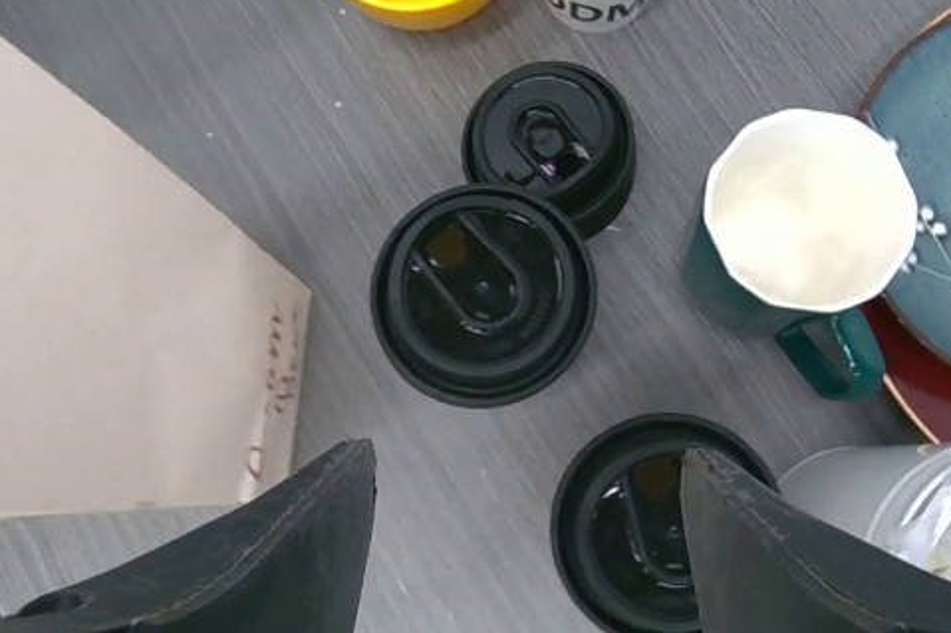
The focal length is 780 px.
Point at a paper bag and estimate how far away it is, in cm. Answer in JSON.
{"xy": [102, 360], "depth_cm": 22.2}
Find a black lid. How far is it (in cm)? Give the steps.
Position in the image: (550, 127)
Edges: (479, 100), (632, 175)
Span in pixels = sqrt((632 - 479)**2 + (175 - 100)**2) = 170 px
Physical span ~ 8.5 cm
Distance from the camera = focal length * physical span / span in pixels = 780 * 8.5 / 170 = 39.0 cm
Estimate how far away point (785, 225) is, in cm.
30.8
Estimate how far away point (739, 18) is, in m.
0.435
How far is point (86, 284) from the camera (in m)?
0.212
